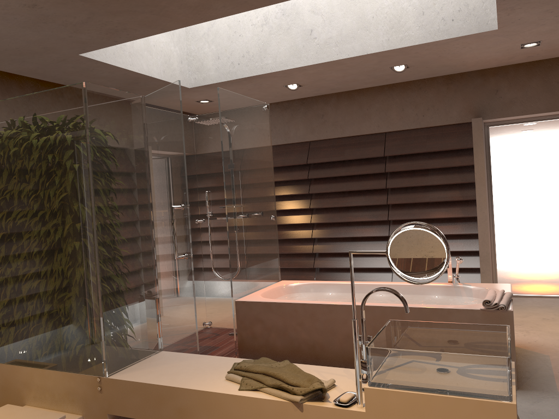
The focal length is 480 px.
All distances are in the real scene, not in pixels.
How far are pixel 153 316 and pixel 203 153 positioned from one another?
2.95 m

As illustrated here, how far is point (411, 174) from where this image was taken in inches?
223

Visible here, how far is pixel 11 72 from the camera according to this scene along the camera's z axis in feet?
13.4

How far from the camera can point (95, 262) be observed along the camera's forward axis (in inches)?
77.3

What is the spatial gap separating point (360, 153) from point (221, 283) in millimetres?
2318

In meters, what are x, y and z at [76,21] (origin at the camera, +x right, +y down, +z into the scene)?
(-1.30, -1.20, 3.08)

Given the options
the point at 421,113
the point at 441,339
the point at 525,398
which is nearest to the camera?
the point at 441,339

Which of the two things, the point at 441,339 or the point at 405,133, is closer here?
the point at 441,339

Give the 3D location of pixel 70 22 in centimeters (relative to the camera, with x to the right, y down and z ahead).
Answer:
(-134, -119, 309)

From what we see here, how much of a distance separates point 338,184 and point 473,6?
265 cm

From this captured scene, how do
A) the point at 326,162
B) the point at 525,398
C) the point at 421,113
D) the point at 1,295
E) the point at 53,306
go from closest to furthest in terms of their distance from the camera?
the point at 53,306 → the point at 1,295 → the point at 525,398 → the point at 421,113 → the point at 326,162

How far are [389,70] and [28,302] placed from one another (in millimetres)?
3924

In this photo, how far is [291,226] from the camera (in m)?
6.35

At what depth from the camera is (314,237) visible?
613cm

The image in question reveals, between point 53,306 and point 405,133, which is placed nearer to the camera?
point 53,306

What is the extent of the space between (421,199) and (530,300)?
1596mm

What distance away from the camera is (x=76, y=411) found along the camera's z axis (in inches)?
80.8

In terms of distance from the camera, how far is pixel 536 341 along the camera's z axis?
3922 millimetres

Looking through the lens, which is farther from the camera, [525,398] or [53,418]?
[525,398]

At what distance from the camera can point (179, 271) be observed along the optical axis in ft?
12.2

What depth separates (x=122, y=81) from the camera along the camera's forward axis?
4.59 metres

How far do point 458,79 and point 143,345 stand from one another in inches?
182

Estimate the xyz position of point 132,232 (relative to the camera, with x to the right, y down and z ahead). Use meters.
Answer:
(-0.65, 0.10, 2.14)
